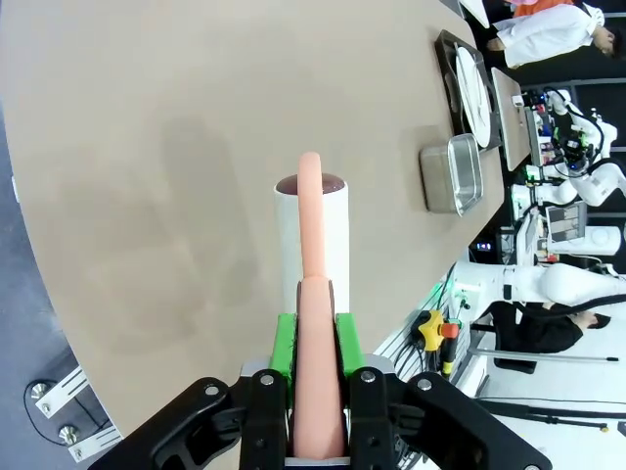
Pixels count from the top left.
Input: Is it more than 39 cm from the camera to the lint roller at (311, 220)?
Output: no
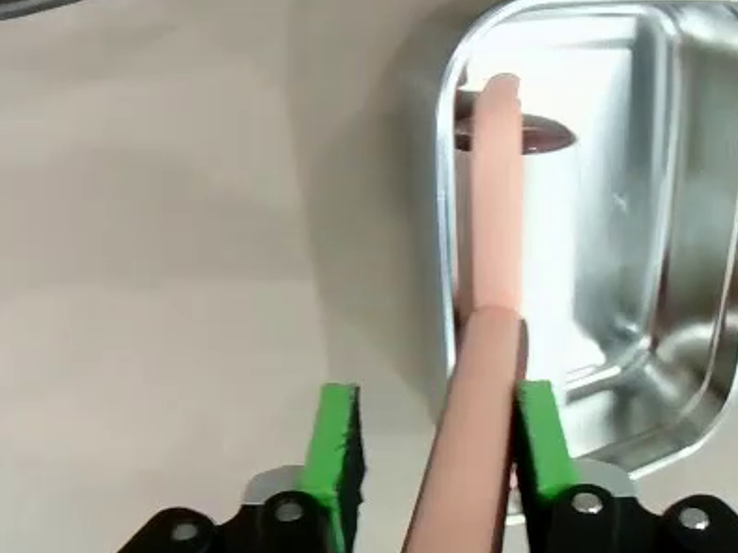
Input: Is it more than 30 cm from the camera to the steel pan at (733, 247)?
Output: no
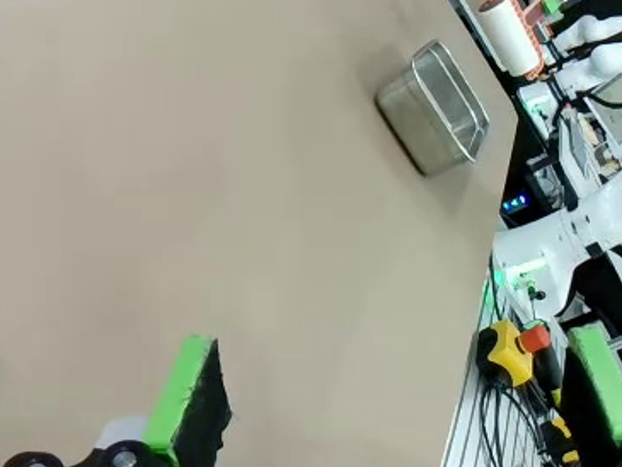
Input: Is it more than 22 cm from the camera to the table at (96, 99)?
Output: yes
